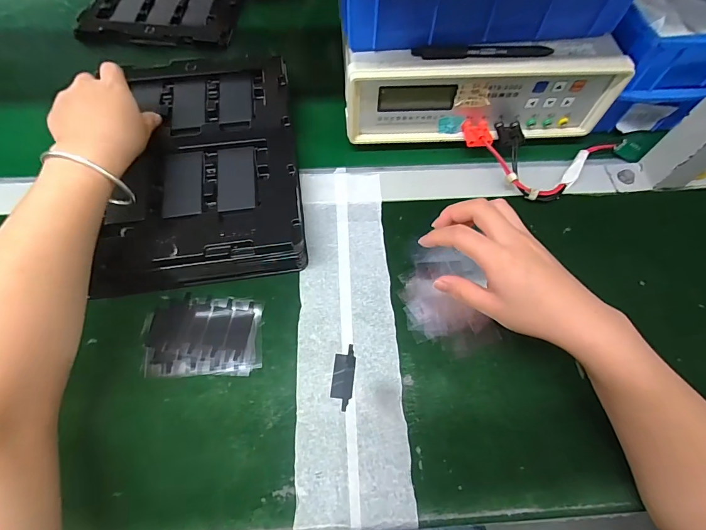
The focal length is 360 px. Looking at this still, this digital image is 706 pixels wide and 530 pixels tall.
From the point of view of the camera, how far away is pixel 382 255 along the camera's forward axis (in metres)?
0.375

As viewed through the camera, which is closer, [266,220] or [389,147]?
[266,220]

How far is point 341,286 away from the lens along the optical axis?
1.180 ft

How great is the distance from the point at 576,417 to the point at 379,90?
0.353 m

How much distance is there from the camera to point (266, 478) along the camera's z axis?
28.5 centimetres

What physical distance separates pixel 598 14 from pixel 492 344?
33.6 cm

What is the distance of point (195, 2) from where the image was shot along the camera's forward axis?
21.64 inches

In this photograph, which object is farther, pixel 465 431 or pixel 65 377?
pixel 465 431

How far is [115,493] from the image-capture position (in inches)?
10.80

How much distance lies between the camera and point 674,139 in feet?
1.248

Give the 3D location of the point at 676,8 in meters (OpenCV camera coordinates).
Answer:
(0.362, -0.288, 0.407)

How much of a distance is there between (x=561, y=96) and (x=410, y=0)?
0.191m

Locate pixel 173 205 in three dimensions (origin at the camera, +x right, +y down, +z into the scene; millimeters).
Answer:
(-169, -57, 342)

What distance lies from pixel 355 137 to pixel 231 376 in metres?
0.285

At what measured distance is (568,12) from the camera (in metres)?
0.347

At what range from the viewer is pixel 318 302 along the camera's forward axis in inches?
13.84

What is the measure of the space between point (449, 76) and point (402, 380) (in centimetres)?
29.9

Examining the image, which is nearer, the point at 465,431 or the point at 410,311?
the point at 465,431

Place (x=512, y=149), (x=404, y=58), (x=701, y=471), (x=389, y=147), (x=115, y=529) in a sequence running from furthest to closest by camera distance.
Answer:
(x=389, y=147) → (x=512, y=149) → (x=404, y=58) → (x=115, y=529) → (x=701, y=471)

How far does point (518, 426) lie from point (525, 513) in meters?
0.062

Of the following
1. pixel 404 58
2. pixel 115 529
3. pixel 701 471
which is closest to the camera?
pixel 701 471

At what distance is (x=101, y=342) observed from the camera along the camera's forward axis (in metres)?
0.331

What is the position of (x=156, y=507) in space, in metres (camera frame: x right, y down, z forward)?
(-0.147, 0.182, 0.272)
